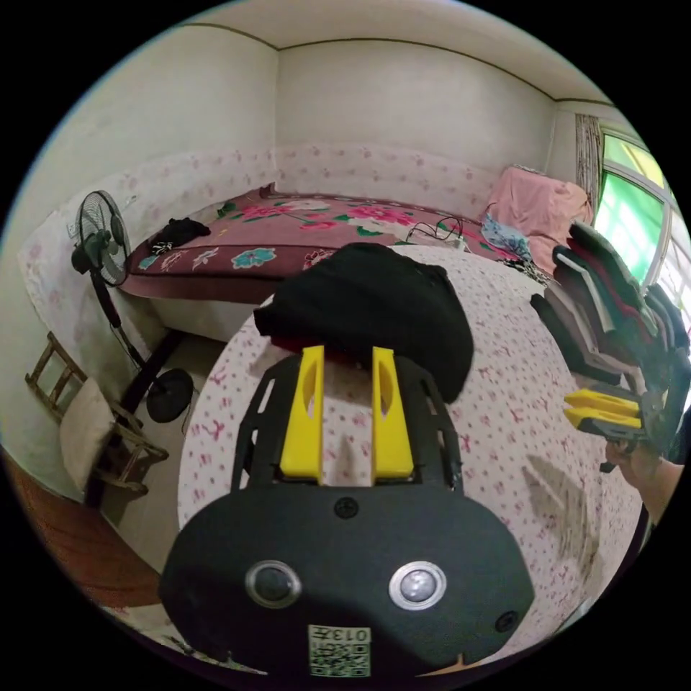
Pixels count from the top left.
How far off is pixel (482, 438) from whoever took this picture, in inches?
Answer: 8.2 in.
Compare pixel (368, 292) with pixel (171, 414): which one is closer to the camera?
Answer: Pixel (368, 292).
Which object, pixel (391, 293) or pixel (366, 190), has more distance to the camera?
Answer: Pixel (366, 190).
